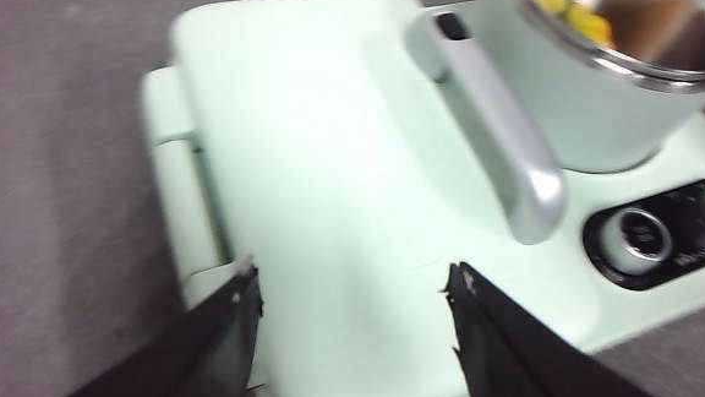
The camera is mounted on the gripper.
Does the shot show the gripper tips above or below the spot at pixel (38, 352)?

above

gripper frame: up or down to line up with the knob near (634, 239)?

down

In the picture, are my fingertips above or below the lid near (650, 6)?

below

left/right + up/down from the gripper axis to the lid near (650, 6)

right 19.5 centimeters and up 2.9 centimeters

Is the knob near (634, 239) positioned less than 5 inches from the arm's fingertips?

nope

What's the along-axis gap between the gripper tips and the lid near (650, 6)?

27.8 centimeters

